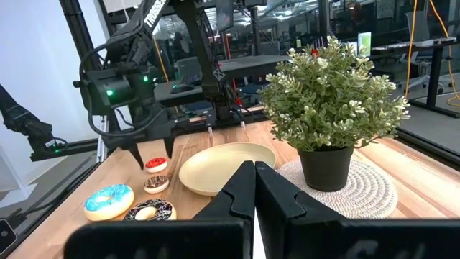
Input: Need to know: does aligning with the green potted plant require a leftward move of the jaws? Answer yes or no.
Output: no
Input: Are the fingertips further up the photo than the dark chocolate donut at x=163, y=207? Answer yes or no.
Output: Yes.
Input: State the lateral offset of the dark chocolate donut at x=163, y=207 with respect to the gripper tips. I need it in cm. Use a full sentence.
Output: The TCP must translate sideways to align with the dark chocolate donut at x=163, y=207, by 12.0 centimetres to the left.
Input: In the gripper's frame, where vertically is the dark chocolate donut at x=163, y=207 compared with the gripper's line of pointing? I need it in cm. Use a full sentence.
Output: The up/down move of the end effector in its own frame that lines it up with the dark chocolate donut at x=163, y=207 is 18.6 centimetres down.
